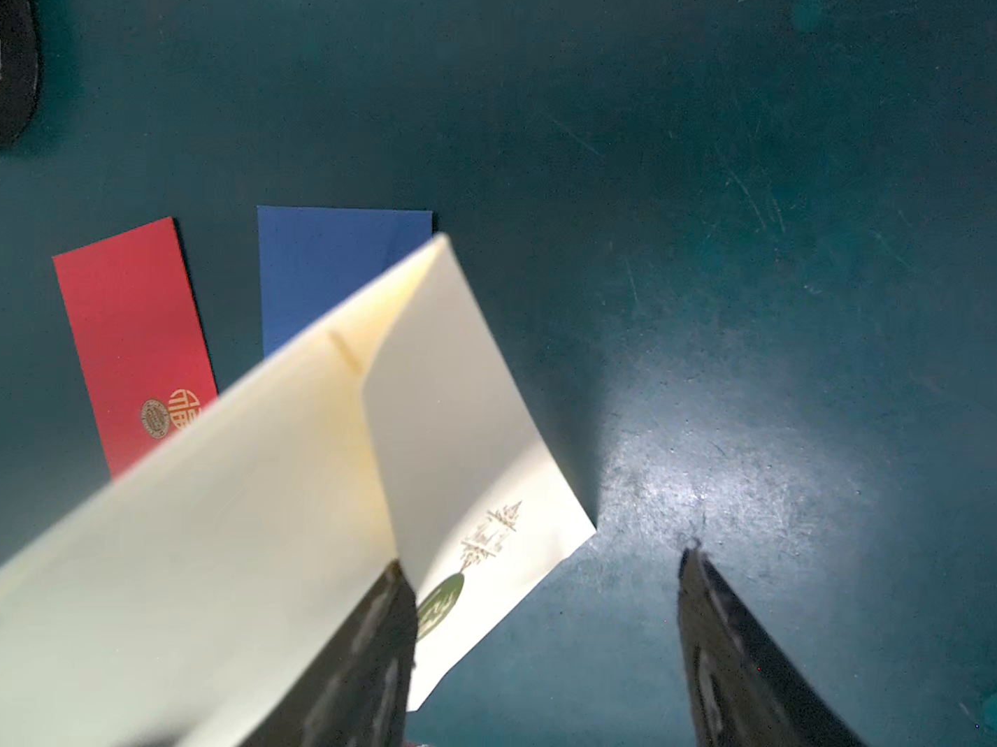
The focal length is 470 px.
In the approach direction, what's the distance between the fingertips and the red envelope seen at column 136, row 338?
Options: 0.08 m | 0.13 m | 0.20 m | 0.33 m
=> 0.20 m
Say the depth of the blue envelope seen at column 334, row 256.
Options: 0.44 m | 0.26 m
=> 0.26 m
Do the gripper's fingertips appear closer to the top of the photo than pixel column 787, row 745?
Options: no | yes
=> yes
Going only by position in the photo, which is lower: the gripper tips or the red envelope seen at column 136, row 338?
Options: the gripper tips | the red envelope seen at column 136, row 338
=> the gripper tips
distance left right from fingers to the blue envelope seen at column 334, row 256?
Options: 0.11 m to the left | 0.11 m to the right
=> 0.11 m to the left
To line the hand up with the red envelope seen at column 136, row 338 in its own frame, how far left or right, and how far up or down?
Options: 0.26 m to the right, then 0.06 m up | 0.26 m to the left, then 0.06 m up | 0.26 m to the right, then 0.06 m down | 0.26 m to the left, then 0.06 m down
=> 0.26 m to the left, then 0.06 m down
